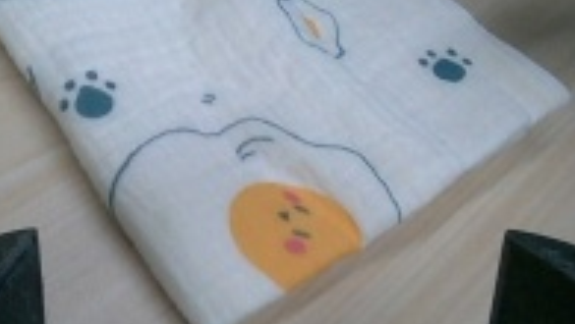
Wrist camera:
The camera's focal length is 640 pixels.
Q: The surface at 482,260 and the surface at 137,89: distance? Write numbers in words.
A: eleven centimetres
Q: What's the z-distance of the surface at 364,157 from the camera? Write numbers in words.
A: eighteen centimetres
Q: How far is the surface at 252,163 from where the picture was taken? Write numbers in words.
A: eighteen centimetres
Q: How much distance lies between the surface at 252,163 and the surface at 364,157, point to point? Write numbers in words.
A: three centimetres
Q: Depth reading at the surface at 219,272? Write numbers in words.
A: fifteen centimetres
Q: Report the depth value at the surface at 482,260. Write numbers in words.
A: nineteen centimetres
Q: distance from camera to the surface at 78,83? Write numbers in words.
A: seventeen centimetres
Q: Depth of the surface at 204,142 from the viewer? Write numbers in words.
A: seventeen centimetres
